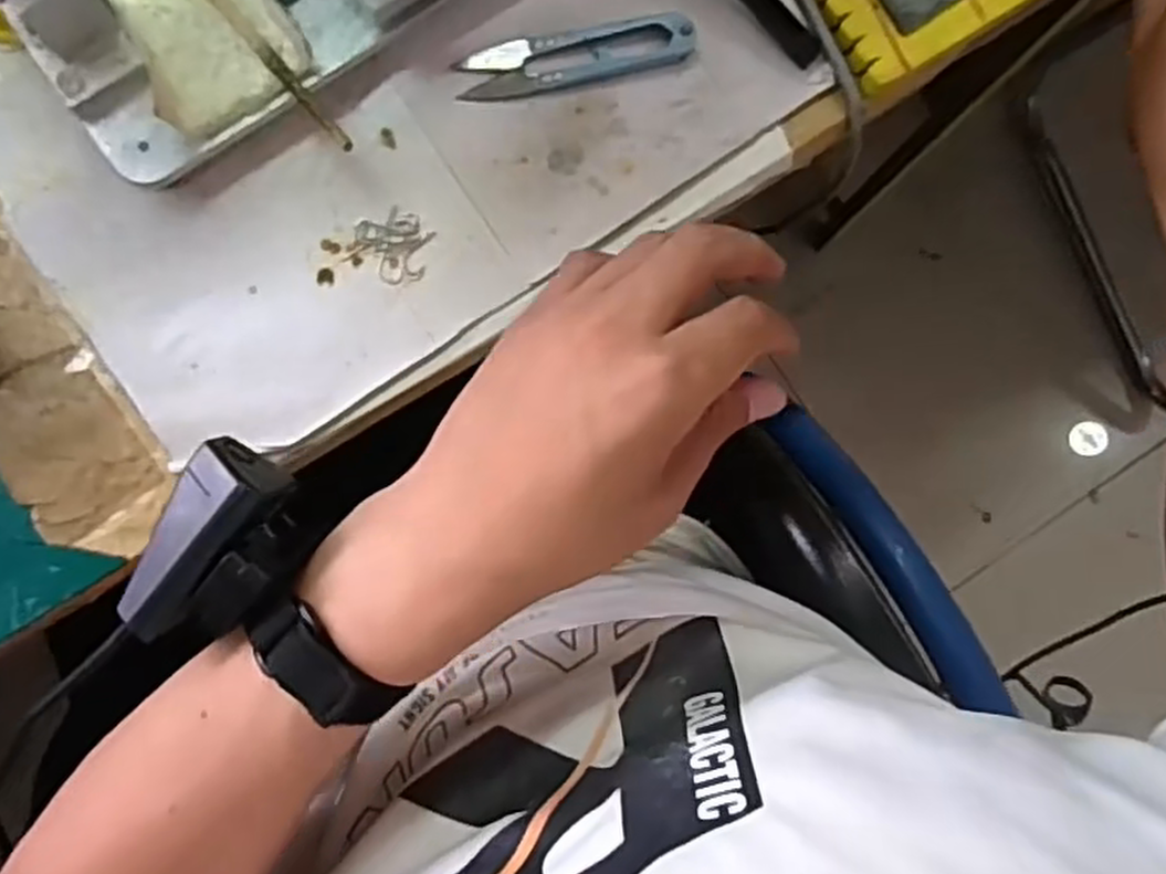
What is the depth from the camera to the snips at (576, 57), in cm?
37.4
